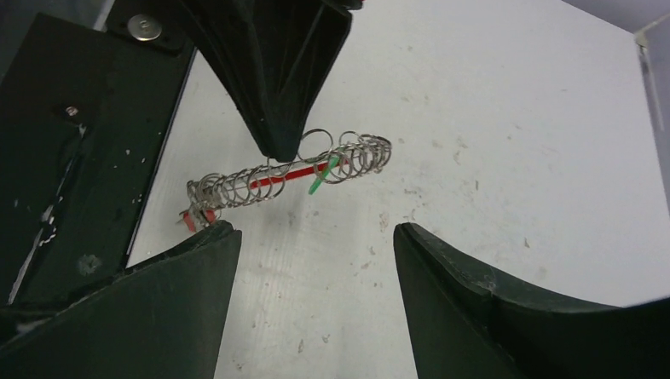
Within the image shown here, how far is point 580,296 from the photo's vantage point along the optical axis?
1.509ft

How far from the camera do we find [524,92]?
1.760ft

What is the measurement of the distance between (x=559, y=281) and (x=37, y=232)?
539 millimetres

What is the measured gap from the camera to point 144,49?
0.351 m

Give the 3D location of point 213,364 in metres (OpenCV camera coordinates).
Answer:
(-0.039, 0.056, 0.118)

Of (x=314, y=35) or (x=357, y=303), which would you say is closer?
(x=314, y=35)

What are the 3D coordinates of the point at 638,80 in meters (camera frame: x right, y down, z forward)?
(0.529, -0.191, 0.655)

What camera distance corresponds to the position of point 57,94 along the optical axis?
31.0 cm

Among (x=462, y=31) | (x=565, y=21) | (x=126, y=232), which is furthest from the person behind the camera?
(x=565, y=21)

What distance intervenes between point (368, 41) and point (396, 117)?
105 mm

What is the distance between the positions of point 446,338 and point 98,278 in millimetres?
291

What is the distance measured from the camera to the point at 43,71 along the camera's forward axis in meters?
0.311

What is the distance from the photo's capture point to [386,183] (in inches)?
16.03

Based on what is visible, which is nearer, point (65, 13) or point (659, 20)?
point (65, 13)

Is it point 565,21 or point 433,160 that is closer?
point 433,160

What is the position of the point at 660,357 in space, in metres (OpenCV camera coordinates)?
(0.033, 0.017, 0.038)

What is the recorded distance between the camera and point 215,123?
0.357 metres

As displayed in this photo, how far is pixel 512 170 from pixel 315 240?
28.5 centimetres

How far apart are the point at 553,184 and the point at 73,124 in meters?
0.555

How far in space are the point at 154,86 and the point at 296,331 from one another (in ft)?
0.866

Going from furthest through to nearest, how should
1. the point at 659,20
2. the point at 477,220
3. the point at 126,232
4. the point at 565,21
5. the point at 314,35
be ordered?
the point at 659,20 > the point at 565,21 > the point at 477,220 > the point at 126,232 > the point at 314,35

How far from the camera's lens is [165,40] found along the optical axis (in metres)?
0.357

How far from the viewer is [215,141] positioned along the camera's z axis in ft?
1.154
